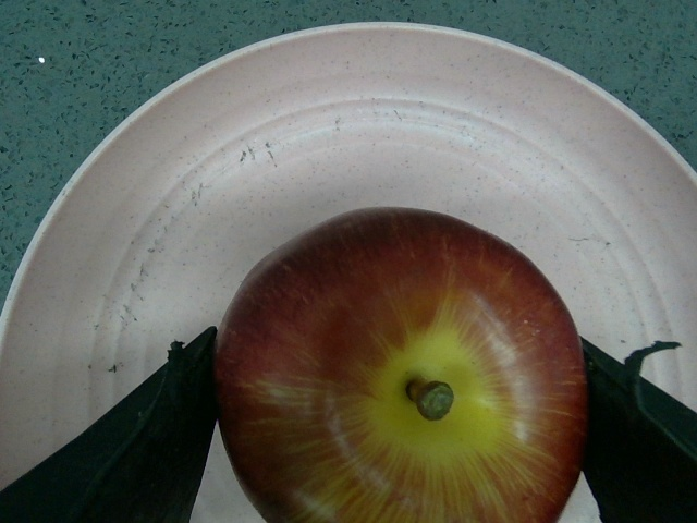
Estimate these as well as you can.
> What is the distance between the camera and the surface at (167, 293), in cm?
14.0 cm
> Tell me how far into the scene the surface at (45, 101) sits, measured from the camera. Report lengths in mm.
167 mm
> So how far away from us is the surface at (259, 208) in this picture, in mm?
149 mm
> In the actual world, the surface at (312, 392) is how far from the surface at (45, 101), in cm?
17.0 cm
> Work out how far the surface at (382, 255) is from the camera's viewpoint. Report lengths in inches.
3.0 in
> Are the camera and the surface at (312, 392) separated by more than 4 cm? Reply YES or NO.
YES
